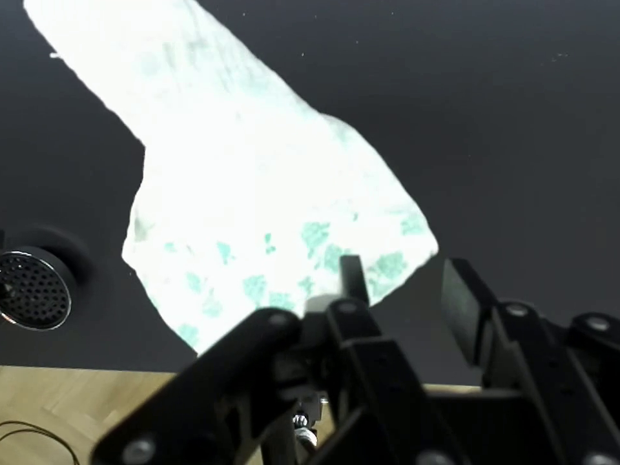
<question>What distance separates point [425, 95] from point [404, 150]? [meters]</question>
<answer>about 0.049 m</answer>
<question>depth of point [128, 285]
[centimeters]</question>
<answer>about 50.5 cm</answer>
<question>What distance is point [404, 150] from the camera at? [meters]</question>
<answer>about 0.420 m</answer>
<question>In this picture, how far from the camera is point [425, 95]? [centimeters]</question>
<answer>about 40.0 cm</answer>
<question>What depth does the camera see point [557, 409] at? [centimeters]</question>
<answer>about 8.1 cm</answer>
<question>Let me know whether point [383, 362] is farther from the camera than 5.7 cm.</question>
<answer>yes</answer>
